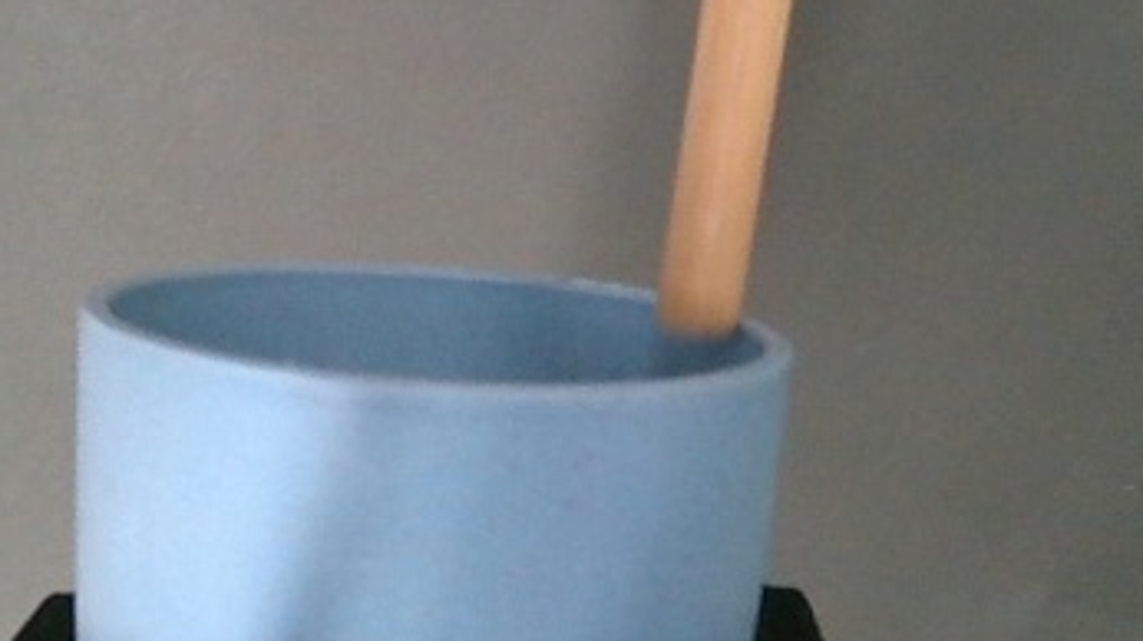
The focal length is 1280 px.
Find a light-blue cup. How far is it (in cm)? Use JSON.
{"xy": [424, 530], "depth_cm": 10.6}
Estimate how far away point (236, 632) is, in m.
0.112
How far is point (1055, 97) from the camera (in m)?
0.511
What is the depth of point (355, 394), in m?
0.105
